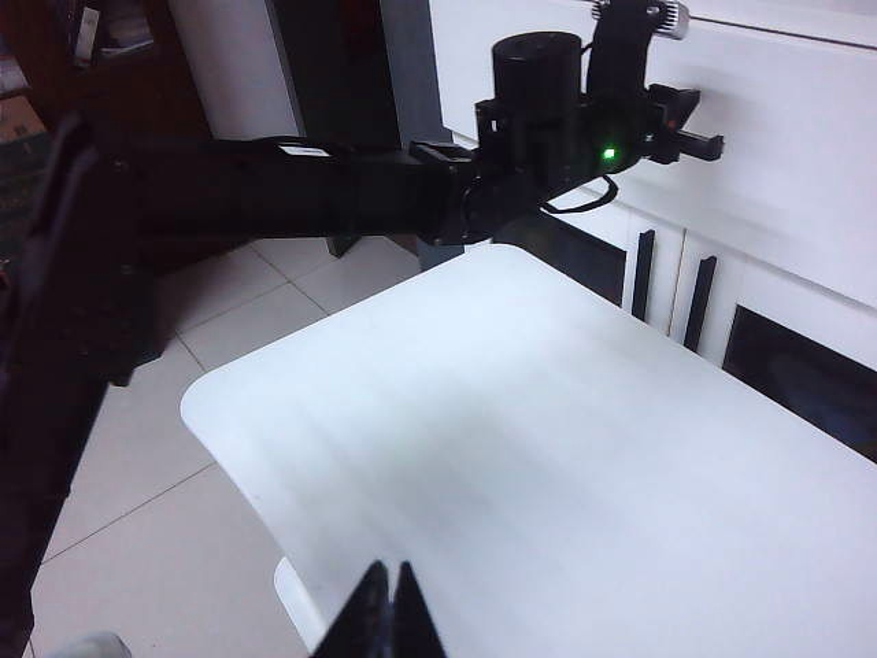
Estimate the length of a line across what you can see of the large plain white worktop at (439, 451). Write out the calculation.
Real span ≈ 59.9 cm
Endpoints: (207, 451), (851, 451)
Span in the image = 851 - 207 = 644 px
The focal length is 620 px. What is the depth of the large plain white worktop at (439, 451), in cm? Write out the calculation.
Depth = focal length · real span / span in the image = 620 · 59.9 / 644 = 57.7 cm
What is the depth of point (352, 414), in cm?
64.0
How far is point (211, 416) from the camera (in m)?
0.659
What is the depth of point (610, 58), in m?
0.467
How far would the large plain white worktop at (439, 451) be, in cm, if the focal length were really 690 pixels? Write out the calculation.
Depth = focal length · real span / span in the image = 690 · 59.9 / 644 = 64.2 cm
